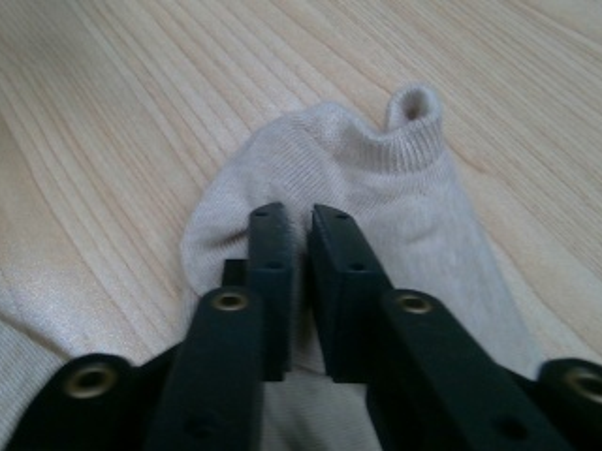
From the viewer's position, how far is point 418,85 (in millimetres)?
105

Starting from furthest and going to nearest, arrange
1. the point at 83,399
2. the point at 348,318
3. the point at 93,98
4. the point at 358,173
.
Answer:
the point at 93,98, the point at 358,173, the point at 348,318, the point at 83,399

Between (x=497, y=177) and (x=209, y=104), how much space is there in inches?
3.84

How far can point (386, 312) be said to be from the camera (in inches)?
2.56

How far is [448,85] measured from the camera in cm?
15.2

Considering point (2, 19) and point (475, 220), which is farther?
point (2, 19)

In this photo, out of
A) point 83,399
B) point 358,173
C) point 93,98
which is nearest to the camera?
point 83,399

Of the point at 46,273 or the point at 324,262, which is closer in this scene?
the point at 324,262

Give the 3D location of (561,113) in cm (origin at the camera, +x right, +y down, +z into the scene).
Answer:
(9.2, -4.0, 15.3)

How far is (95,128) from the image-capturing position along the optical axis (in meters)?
0.127

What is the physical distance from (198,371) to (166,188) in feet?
0.266

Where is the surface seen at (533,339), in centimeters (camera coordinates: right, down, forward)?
(6.0, 3.0, 11.3)

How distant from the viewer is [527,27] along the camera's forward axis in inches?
6.70

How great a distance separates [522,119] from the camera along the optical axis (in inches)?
5.90

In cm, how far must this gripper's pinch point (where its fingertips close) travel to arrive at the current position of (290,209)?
1.8

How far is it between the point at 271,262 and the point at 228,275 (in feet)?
0.040

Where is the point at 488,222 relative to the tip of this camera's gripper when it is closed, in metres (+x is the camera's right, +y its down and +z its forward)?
(0.059, -0.007, 0.018)

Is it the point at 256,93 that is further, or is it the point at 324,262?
the point at 256,93

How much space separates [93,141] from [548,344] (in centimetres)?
14.6

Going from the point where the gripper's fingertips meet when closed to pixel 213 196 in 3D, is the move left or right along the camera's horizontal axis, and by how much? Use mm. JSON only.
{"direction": "left", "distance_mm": 20}

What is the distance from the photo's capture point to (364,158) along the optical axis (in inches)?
4.02

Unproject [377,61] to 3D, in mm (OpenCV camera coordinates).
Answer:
(28, -61, 153)

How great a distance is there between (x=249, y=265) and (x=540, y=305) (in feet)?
0.303

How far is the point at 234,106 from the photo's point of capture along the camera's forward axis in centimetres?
13.7

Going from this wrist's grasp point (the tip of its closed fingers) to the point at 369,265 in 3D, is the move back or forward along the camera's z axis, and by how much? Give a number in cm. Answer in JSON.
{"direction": "back", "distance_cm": 4.0}

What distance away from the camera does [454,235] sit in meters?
0.100

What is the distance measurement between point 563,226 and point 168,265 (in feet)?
0.395
